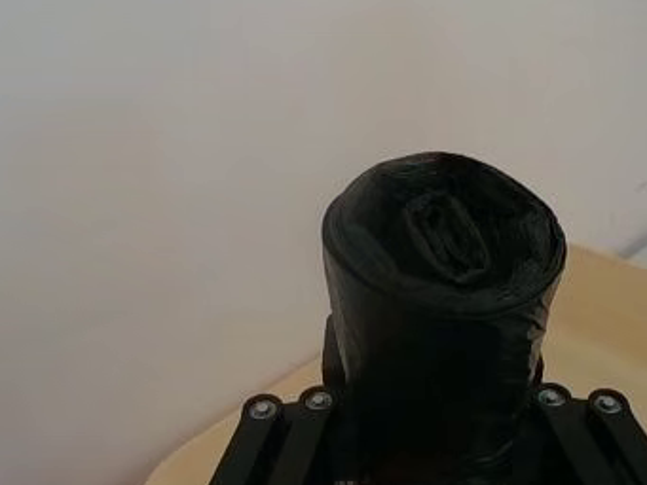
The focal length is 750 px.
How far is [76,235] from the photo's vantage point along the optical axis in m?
0.304

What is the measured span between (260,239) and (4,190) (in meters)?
0.126

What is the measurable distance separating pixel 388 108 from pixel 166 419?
194 millimetres

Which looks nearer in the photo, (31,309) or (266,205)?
(31,309)

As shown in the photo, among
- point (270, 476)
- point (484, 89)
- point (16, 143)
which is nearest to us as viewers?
point (270, 476)

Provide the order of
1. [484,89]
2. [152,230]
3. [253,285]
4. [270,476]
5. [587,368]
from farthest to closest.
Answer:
[587,368], [484,89], [253,285], [152,230], [270,476]

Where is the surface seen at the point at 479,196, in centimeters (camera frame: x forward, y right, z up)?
(14.2, 3.0, 0.9)

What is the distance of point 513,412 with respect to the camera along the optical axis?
5.75 inches

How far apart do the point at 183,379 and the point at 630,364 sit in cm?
32.4

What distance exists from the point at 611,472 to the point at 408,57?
29.8 cm

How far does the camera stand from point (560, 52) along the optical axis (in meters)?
0.494

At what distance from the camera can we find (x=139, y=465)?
1.189 ft

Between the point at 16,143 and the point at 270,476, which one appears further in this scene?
the point at 16,143

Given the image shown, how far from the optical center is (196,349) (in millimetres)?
367

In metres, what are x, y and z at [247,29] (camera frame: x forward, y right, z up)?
(0.325, -0.031, 0.090)

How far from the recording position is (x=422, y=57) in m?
0.404

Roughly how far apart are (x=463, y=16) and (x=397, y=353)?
31.9cm

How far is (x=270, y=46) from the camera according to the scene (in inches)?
13.20

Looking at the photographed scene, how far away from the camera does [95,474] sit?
1.135ft

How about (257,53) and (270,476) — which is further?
(257,53)

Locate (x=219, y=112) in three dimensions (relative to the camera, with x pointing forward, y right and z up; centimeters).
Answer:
(33.0, -4.4, 5.6)

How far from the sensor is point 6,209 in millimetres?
282

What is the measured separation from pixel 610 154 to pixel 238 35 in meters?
0.385
